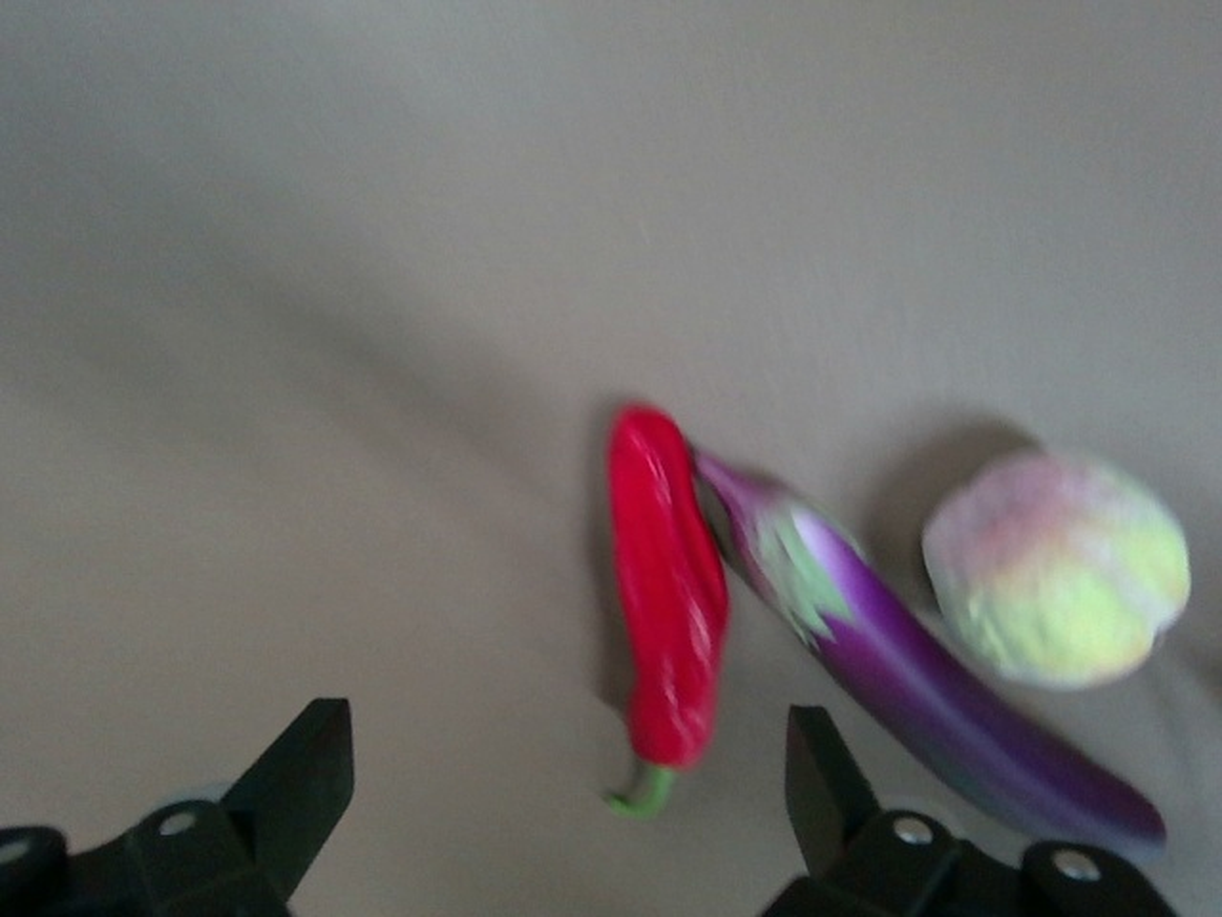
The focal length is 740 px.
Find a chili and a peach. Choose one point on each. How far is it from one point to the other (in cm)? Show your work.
Chili: pixel (669, 593), depth: about 25.5 cm
Peach: pixel (1054, 568), depth: about 22.5 cm
Gap across the image: about 11.7 cm
Depth gap = 25.5 - 22.5 = 3.0 cm
Distance = sqrt(gap across the image^2 + depth gap^2) = sqrt(11.7^2 + 3.0^2) = 12.1 cm
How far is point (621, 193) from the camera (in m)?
0.25
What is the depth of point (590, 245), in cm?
25.6
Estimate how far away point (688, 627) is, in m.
0.26
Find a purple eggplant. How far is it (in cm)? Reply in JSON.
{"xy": [917, 671], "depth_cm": 25.5}
